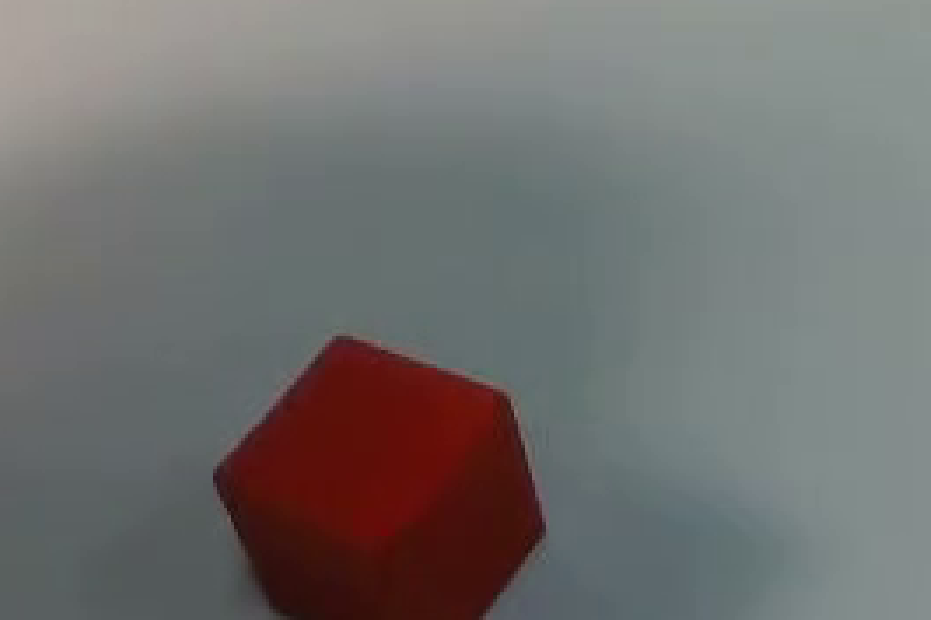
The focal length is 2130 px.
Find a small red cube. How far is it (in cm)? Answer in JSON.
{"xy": [390, 506], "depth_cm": 46.7}
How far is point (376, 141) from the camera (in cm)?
62.3
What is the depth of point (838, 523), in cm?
51.4
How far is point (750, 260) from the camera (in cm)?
57.5
